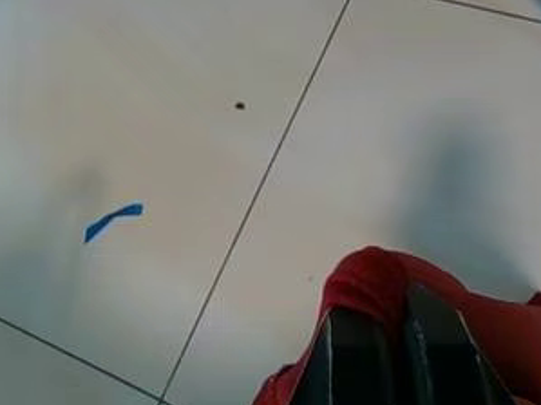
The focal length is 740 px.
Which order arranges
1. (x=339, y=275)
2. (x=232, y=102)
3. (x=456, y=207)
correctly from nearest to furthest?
1. (x=339, y=275)
2. (x=456, y=207)
3. (x=232, y=102)

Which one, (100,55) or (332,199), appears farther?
(100,55)

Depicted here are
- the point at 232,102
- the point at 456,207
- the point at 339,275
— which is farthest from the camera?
the point at 232,102

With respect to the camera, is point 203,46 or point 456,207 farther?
point 203,46

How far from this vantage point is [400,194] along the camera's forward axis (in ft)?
2.617

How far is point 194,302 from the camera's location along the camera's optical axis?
2.750ft

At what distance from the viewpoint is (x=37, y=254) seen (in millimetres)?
929

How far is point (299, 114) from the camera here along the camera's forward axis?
2.865 ft

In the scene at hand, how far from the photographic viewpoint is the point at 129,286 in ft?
2.864

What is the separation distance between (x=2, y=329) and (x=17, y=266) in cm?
7.9

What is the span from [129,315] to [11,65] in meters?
0.415

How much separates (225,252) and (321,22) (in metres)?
0.310

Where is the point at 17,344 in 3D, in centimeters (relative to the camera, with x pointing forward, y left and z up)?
(89.6, 30.3, -17.1)

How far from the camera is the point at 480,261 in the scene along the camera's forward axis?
29.28 inches

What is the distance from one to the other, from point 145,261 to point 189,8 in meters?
0.345

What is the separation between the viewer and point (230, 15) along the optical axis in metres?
0.954

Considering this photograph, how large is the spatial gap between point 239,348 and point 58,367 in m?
0.225

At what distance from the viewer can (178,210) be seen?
88.5 centimetres

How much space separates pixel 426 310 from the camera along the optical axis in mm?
89

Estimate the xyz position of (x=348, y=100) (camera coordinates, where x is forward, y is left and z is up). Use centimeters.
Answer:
(85.8, -9.2, 12.0)

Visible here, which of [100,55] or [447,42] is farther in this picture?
[100,55]

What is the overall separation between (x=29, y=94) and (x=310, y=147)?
41.2 cm

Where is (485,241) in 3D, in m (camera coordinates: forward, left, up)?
(0.749, -0.226, -0.041)
